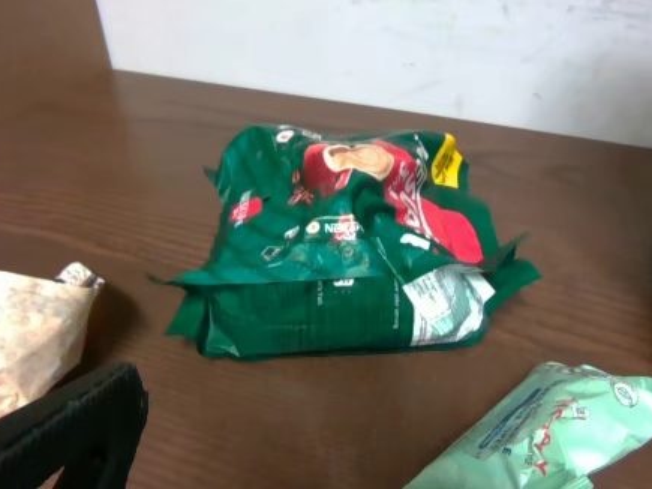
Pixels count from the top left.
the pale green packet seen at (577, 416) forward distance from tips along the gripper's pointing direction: 0.084 m
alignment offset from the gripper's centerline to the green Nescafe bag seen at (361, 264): left 0.010 m, down 0.072 m
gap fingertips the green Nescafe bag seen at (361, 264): 0.181 m
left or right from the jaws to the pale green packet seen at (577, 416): right
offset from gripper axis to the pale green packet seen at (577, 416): right 0.088 m, down 0.100 m
